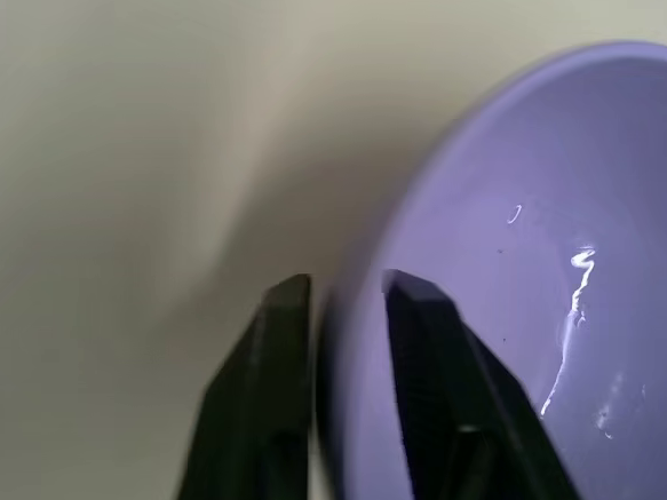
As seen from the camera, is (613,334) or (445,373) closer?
(445,373)

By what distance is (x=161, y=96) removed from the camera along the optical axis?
114mm

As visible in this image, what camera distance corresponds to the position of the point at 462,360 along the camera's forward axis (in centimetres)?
6.8

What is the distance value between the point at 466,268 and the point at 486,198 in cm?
2.0

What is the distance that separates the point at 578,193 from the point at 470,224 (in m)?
0.034

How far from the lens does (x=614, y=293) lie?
14.3 centimetres

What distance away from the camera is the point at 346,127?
124mm

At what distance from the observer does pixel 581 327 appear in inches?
5.68

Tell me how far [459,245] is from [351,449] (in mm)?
69

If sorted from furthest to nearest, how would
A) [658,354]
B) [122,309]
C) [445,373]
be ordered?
[658,354] > [122,309] > [445,373]

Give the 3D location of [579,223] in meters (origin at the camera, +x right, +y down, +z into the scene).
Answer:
(0.073, -0.008, 0.135)

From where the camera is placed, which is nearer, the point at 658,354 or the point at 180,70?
the point at 180,70

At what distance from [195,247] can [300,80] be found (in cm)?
5.4

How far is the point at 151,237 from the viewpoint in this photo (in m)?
0.110

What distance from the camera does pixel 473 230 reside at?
0.409 feet

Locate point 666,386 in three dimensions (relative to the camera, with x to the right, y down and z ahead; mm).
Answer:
(106, 43, 144)

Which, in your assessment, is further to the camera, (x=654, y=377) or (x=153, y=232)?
(x=654, y=377)

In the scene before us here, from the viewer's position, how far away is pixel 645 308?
5.62 inches

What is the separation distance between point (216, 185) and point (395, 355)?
65mm

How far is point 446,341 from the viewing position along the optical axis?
0.070 metres

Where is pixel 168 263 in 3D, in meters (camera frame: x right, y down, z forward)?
(-0.040, 0.003, 0.110)

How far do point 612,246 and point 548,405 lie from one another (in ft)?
0.174

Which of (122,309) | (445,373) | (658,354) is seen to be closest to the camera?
(445,373)
